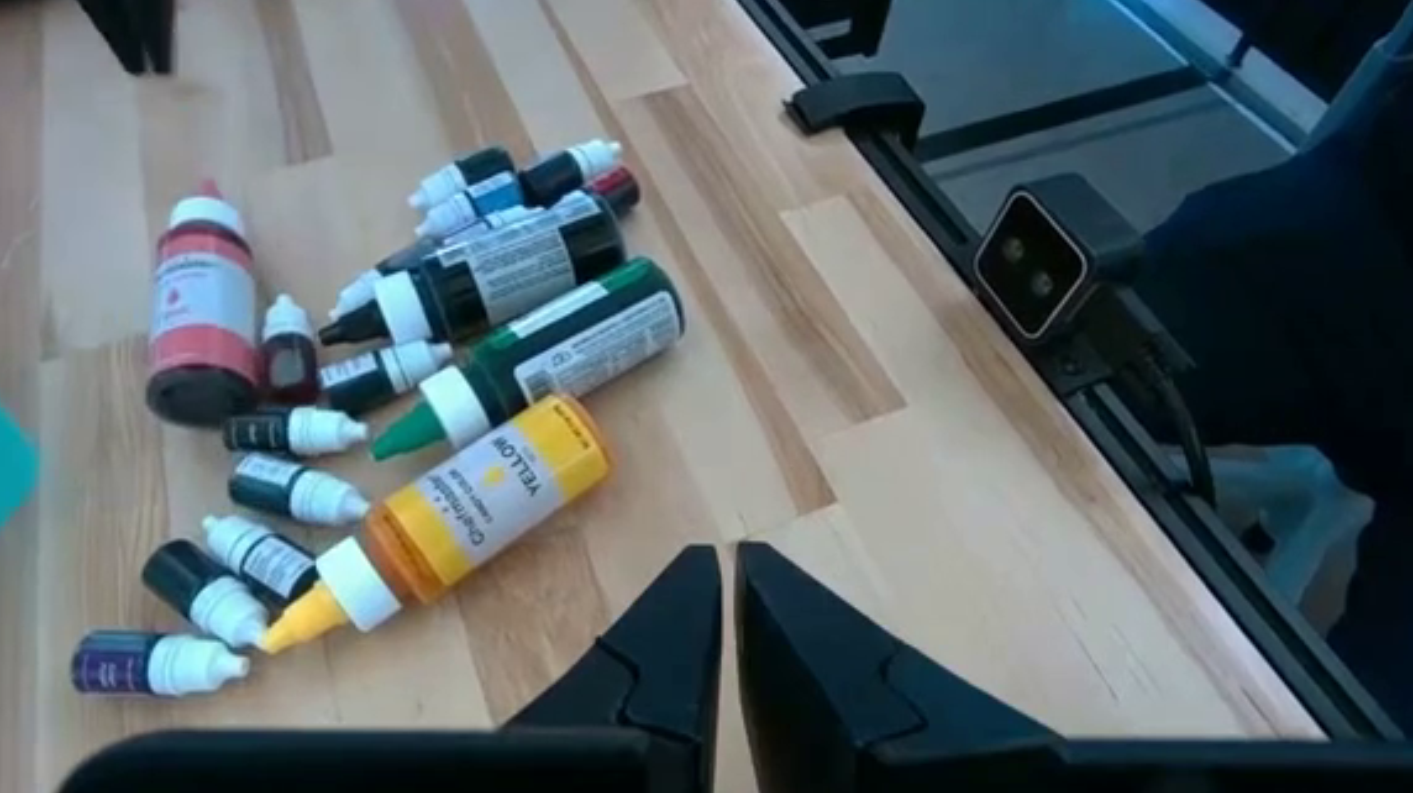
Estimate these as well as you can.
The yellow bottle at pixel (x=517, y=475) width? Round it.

3 centimetres

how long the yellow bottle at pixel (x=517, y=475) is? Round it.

12 centimetres

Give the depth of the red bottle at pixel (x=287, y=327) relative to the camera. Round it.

30 centimetres

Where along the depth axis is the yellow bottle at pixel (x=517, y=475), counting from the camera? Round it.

25 centimetres

